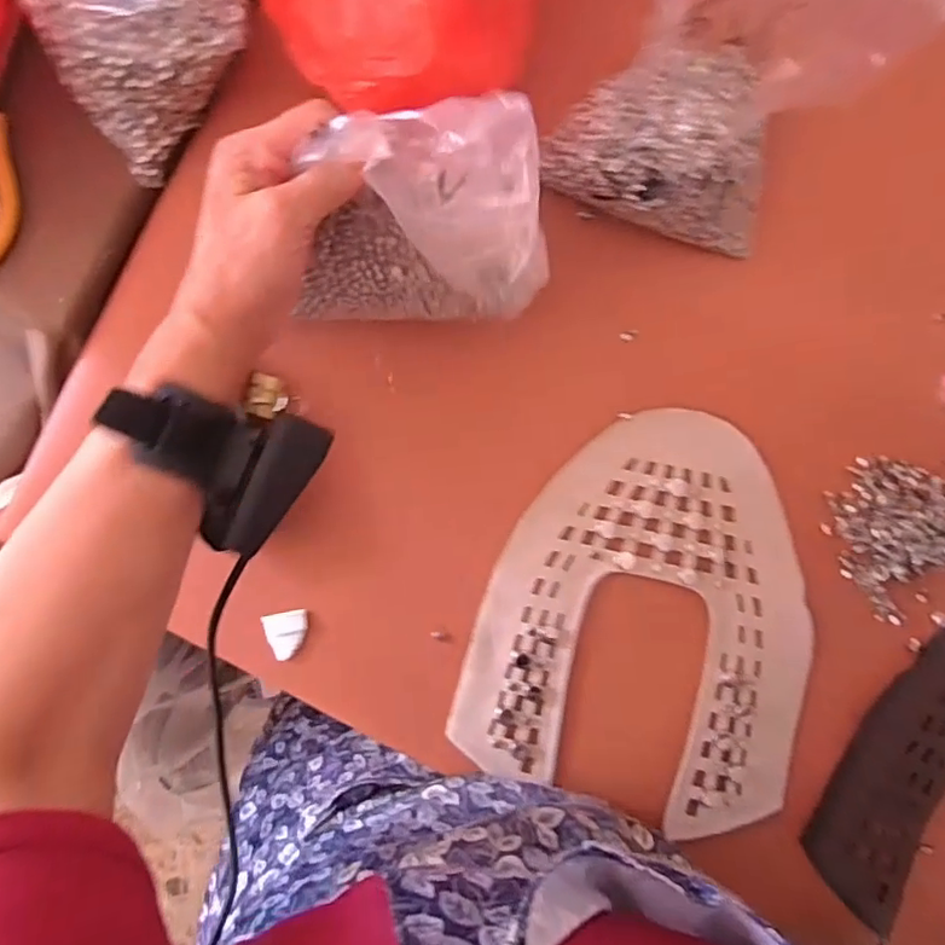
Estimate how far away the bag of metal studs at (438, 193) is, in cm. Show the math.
Edge pixels: (301, 164), (540, 164)
Real size: about 11.3 cm
Size in the image = 540 - 301 = 239 px
Focal length: about 670 px
Depth = focal length * real size / size in the image = 670 * 11.3 / 239 = 31.7 cm
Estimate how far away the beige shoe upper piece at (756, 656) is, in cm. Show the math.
Edge pixels: (672, 408), (672, 841)
Real size: about 26.3 cm
Size in the image = 841 - 408 = 433 px
Depth = focal length * real size / size in the image = 670 * 26.3 / 433 = 40.7 cm
